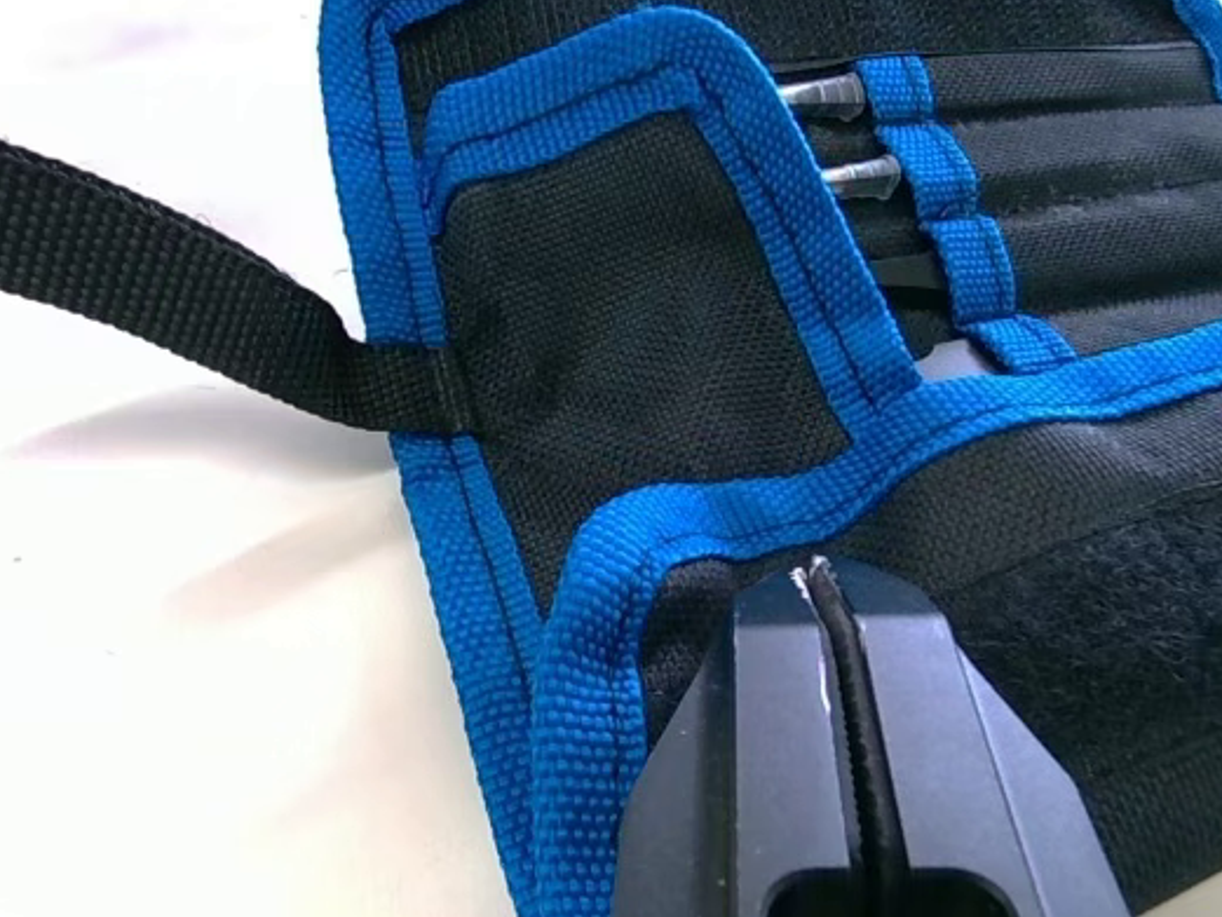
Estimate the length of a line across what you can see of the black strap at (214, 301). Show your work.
True size ≈ 1.5 cm
Endpoints: (192, 359), (237, 244)
Size in pixels = √((237 − 192)² + (359 − 244)²) = 123 px
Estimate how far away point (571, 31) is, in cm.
13.5
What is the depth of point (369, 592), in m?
0.11
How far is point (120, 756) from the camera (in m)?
0.10
